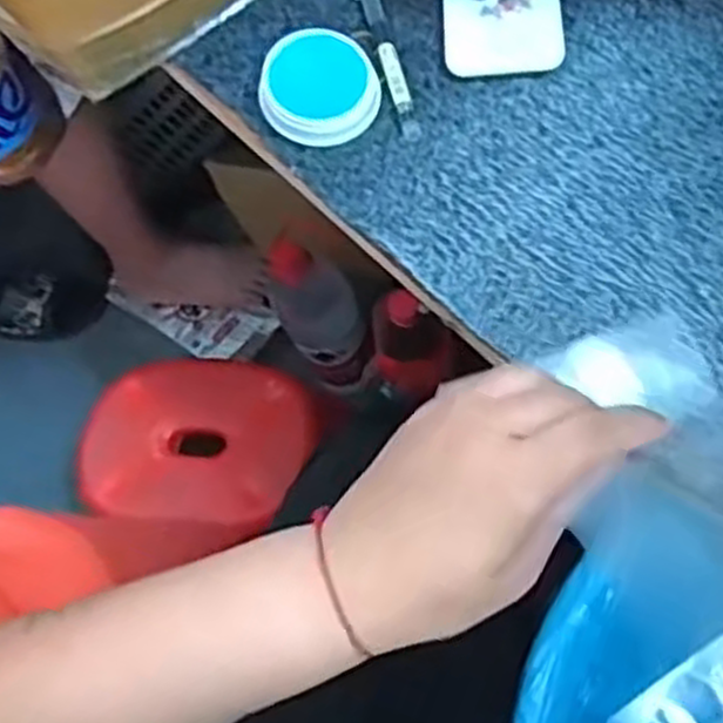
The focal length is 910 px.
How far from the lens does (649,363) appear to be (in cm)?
41.8

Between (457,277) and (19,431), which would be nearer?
(457,277)

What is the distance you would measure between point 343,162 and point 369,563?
0.23 meters

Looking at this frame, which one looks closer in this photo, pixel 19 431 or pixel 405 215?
pixel 405 215

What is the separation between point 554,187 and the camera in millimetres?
465

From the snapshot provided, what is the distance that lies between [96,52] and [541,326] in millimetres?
278

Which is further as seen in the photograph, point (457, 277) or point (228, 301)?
point (228, 301)

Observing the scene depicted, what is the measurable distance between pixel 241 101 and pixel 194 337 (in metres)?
0.69

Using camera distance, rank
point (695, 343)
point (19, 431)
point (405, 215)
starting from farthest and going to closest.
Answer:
point (19, 431)
point (405, 215)
point (695, 343)

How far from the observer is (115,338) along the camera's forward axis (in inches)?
48.61

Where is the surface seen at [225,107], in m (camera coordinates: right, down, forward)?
(-0.073, -0.144, 0.527)

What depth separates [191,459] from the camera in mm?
1038

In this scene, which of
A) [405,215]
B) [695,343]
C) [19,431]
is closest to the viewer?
[695,343]

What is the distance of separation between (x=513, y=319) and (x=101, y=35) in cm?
26.4

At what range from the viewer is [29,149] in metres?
0.73

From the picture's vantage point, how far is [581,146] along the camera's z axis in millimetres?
470

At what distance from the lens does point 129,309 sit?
48.35 inches

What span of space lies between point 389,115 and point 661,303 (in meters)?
0.18

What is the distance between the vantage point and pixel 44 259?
125.8 cm

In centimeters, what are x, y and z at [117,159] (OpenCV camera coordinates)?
(-29.1, -25.2, 117.8)

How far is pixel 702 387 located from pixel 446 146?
7.40 inches

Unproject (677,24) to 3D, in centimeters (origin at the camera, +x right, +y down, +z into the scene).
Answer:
(18.1, -19.4, 48.9)

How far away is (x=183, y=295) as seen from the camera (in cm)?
122.7
